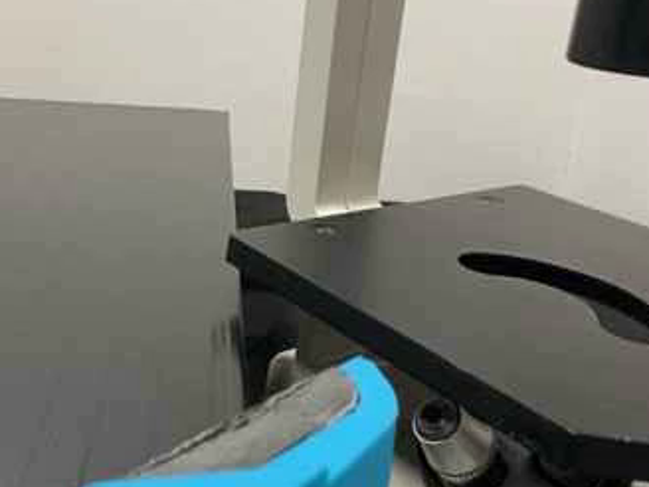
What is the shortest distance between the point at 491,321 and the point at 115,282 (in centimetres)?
15.9

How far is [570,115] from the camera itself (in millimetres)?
1040

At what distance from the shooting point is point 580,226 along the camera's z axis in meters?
0.406

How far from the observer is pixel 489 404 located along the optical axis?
0.815 ft

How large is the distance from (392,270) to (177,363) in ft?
0.282

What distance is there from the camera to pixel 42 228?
0.416 meters

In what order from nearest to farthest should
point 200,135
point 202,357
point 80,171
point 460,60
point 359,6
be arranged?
point 202,357 < point 359,6 < point 80,171 < point 200,135 < point 460,60

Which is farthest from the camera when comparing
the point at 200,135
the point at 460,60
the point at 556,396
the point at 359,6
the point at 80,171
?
the point at 460,60

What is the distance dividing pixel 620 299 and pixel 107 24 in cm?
76.7

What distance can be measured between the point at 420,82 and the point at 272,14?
18.2 centimetres

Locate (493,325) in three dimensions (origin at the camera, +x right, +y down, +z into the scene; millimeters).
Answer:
(54, 26, 290)

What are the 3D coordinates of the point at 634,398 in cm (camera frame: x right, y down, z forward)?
(8.4, 4.3, 24.9)

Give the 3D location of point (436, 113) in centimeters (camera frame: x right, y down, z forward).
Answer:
(12.6, -14.7, 102.9)

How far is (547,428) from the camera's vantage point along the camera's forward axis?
0.233 m

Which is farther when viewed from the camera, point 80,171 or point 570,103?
point 570,103

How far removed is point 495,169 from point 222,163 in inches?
22.08

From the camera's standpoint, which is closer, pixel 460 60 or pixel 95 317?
pixel 95 317

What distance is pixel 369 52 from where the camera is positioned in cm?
41.6

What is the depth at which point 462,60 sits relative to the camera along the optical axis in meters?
1.011

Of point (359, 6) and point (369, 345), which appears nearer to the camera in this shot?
point (369, 345)

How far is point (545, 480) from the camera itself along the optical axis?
314 millimetres

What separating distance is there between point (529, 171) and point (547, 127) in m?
0.053

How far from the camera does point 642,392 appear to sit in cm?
25.4
